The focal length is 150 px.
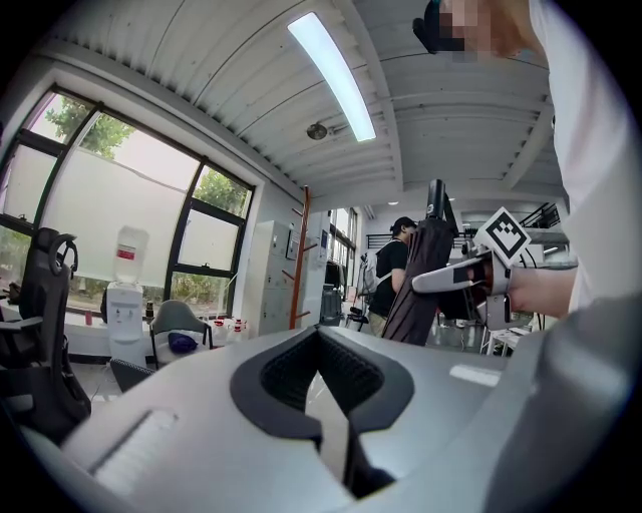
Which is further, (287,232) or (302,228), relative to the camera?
(287,232)

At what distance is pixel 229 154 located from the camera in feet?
5.567

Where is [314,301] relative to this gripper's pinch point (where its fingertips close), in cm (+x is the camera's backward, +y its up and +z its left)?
(-265.8, -83.1, 9.1)

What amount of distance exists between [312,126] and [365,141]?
2.940 feet

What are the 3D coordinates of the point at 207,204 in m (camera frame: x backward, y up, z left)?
(-1.749, 0.677, 1.530)

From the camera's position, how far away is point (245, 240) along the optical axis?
2200 mm

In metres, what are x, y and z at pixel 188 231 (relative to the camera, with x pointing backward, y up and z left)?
(-1.576, 0.285, 1.672)

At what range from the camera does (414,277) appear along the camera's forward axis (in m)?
0.202

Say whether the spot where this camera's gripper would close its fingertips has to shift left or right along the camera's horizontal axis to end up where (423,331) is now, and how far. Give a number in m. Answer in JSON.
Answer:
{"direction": "right", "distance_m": 0.136}

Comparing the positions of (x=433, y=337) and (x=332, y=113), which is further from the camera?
(x=433, y=337)

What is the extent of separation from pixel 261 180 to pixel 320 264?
2.387 m

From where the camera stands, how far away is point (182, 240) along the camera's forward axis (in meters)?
1.513

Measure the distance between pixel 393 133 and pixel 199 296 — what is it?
3160mm

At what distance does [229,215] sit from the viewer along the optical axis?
6.744 ft

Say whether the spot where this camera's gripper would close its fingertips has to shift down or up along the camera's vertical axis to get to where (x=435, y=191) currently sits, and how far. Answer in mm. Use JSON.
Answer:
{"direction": "up", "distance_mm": 169}

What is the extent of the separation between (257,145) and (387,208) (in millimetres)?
6306

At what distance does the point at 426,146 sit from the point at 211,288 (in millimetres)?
3580

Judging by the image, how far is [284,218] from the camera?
2.737 m

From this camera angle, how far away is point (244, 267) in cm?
209.0

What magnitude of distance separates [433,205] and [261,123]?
2.199 metres

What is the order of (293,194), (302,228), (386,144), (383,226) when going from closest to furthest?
(302,228) < (386,144) < (293,194) < (383,226)

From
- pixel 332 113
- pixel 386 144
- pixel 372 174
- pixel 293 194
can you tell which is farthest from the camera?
pixel 293 194

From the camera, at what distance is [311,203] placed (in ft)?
11.021

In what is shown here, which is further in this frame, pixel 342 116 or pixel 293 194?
pixel 293 194

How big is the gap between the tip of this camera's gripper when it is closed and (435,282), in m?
0.156

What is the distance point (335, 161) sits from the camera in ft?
7.024

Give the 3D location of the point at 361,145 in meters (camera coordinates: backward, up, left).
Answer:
(-1.755, 1.472, -0.579)
